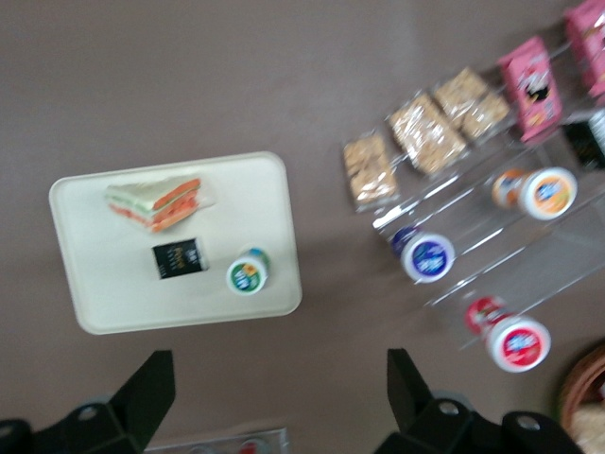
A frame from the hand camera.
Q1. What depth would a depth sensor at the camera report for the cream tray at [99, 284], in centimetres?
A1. 61.0

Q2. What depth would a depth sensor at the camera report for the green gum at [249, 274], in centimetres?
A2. 52.1

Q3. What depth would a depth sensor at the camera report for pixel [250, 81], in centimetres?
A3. 55.7

